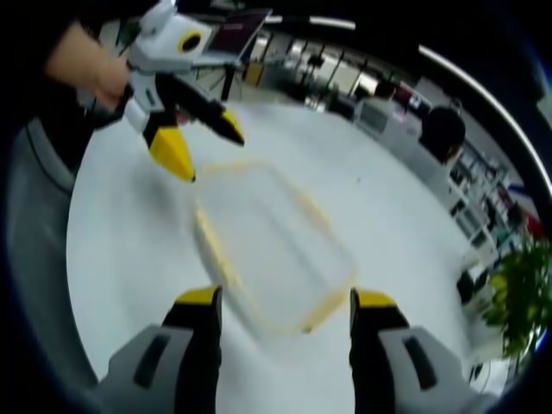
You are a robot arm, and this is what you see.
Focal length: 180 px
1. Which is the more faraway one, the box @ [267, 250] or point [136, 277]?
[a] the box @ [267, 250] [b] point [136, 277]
[a]
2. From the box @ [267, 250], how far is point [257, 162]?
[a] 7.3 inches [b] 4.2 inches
[a]
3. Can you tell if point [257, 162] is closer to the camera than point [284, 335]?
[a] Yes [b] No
[b]
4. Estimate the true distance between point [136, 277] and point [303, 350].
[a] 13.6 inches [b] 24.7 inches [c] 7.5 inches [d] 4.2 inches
[c]
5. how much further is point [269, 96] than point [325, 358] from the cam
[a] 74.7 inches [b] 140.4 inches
[b]
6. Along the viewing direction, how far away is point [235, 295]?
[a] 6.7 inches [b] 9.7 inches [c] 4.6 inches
[a]
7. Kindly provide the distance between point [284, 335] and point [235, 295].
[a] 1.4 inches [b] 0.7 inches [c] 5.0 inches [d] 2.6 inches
[d]
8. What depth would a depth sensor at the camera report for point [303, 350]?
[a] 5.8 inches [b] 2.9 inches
[a]
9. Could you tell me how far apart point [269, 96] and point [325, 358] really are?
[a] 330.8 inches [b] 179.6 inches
[b]
